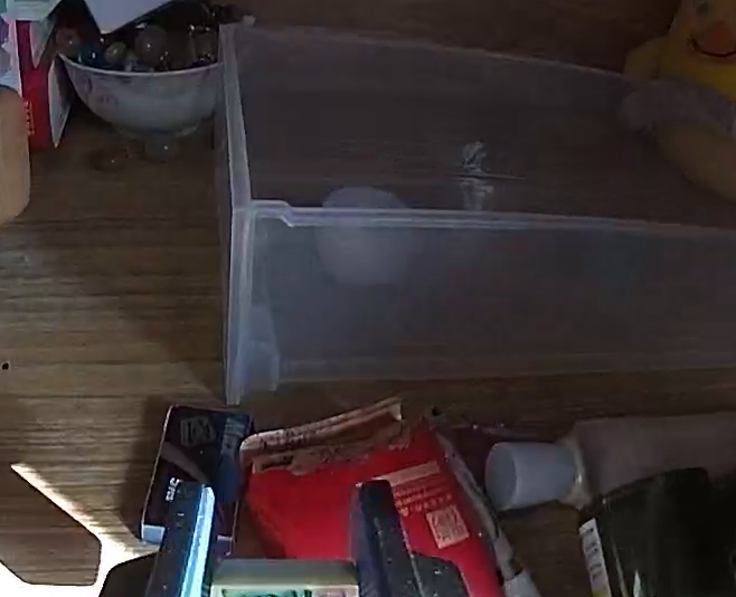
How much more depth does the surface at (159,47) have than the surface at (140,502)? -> 4.9 inches
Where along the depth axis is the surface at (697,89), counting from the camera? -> 14.4 inches
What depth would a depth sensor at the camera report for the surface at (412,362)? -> 9.6 inches
